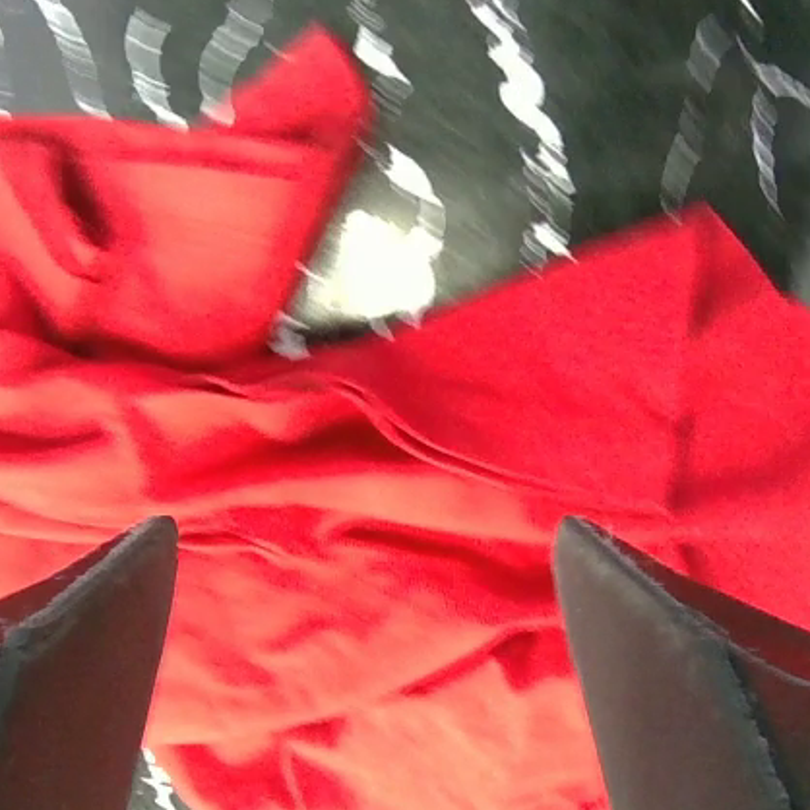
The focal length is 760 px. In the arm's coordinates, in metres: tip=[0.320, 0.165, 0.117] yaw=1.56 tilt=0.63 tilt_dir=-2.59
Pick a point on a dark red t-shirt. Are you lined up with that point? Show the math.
Dark red t-shirt: at (384, 489)
Spot straight below the gripper: (457, 427)
Offset right in the image ≈ -0.021 m
Offset up in the image ≈ -0.021 m
Image right, in the arm's axes = (cos(yaw), sin(yaw)) = (cos(1.56), sin(1.56)) = (0.011, 1.000)
Image up, in the arm's axes = (-sin(yaw), cos(yaw)) = (-1.000, 0.011)
Move = offset right · image right + offset up · image up = -0.021 · (0.011, 1.000) + (-0.021) · (-1.000, 0.011) = (0.021, -0.021) m
Target = tip + move = (0.320, 0.165) + (0.021, -0.021) = (0.341, 0.144) m
Distance to move = √(0.021² + (-0.021)²) = 0.030 m
Lined up (within 0.02 m)? 0.030 ≥ 0.02, so no
